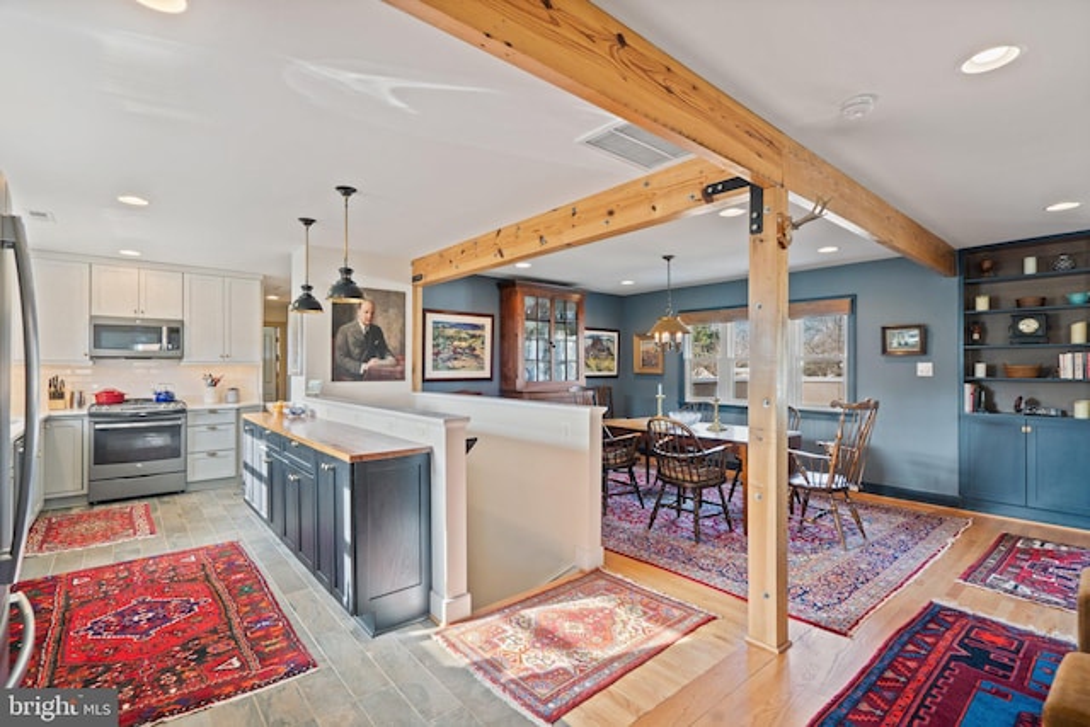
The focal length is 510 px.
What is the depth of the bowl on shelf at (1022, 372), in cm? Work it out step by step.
Opposite edges: (1003, 370), (1040, 371)
Real size ≈ 32.6 cm
Apparent size = √((1040 − 1003)² + (371 − 370)²) = 37 px
Distance from the camera = focal length × real size / apparent size = 510 × 32.6 / 37 = 449.4 cm
